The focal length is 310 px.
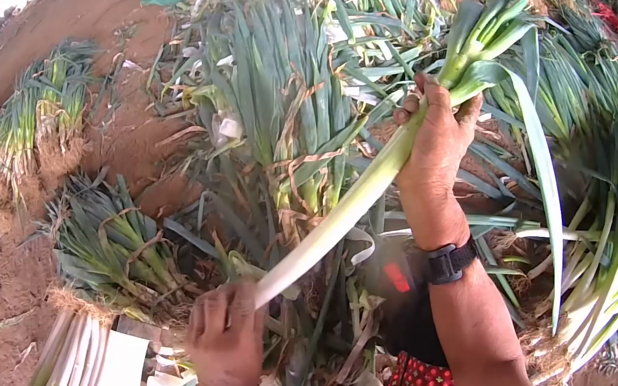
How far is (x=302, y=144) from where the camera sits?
0.902 m

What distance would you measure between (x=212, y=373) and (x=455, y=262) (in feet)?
0.828

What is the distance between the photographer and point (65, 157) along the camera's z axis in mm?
1126

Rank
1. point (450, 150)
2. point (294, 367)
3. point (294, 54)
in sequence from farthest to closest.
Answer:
1. point (294, 54)
2. point (294, 367)
3. point (450, 150)

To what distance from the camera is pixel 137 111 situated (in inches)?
50.82

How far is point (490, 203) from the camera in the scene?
0.815 metres

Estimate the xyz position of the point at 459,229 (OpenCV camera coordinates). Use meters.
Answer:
(0.142, 0.033, 0.261)

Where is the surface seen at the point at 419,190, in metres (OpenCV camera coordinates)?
(0.104, -0.003, 0.273)

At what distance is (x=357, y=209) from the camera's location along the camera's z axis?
0.942 ft

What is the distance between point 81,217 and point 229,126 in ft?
2.043

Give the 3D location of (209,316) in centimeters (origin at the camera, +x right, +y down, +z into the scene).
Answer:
(-9.0, 11.7, 25.8)

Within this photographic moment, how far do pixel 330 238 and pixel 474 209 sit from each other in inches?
27.86

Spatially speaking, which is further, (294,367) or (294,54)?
(294,54)

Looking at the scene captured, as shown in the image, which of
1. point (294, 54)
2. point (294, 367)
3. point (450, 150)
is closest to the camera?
point (450, 150)

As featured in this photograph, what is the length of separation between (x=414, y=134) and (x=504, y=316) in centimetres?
21.4

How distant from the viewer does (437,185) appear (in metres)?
0.262

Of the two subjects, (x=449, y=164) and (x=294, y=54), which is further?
(x=294, y=54)

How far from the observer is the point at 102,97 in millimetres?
1411

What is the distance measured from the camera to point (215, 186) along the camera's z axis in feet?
3.230

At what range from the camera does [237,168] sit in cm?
97.8

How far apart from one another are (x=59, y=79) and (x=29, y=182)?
2.271ft

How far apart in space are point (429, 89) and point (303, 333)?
64.4 cm

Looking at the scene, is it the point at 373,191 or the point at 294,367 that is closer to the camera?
the point at 373,191
